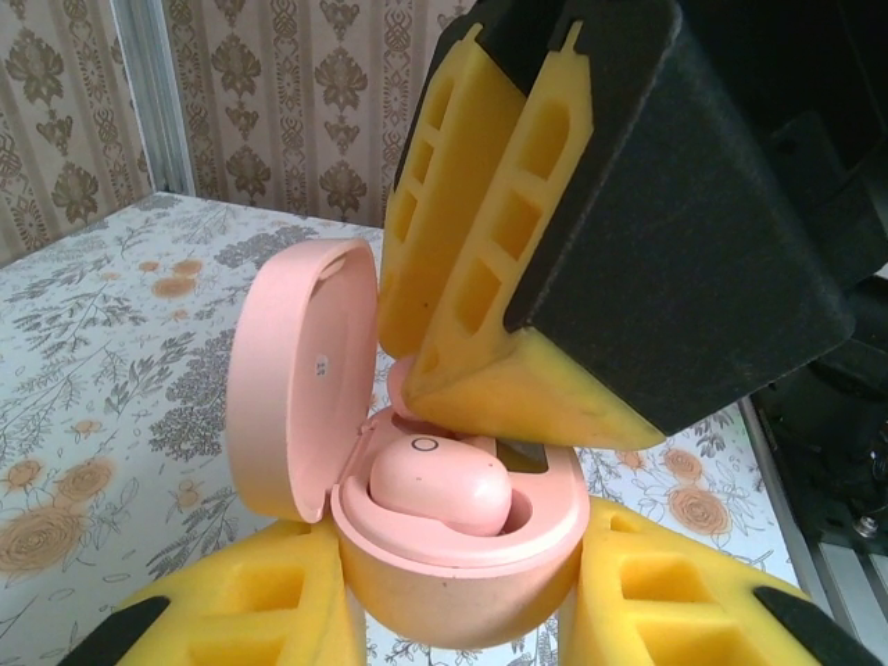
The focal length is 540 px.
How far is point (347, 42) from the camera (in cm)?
63.5
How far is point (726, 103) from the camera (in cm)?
5.7
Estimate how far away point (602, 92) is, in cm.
6.0
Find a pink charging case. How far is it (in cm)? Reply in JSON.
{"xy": [448, 588], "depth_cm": 6.8}
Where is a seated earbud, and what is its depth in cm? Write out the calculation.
Location: (441, 479)
Edges: (375, 459), (511, 503)
Size in pixels = √((511 − 375)² + (503 − 459)²) = 143 px
True size ≈ 2.1 cm
Distance = focal length × true size ÷ size in pixels = 540 × 2.1 ÷ 143 = 7.9 cm
